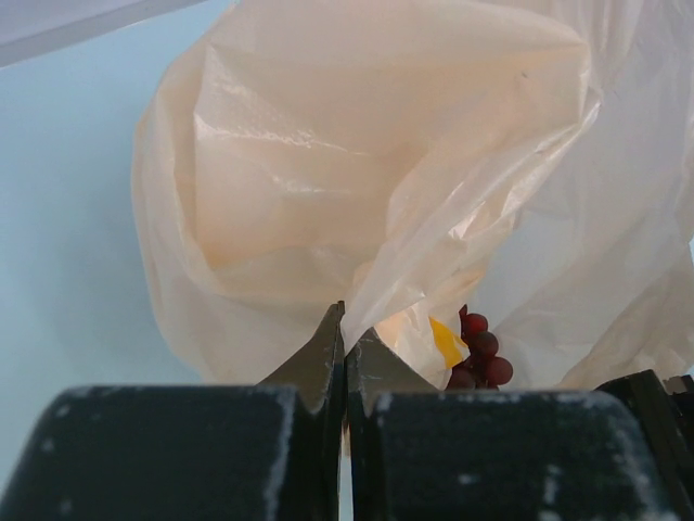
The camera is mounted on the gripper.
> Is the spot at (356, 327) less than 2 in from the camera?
No
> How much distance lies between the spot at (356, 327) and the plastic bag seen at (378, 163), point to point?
Approximately 2.7 in
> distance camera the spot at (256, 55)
Approximately 5.3 in
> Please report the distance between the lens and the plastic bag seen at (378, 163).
Approximately 6.2 in
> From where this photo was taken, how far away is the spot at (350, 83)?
Approximately 5.6 in
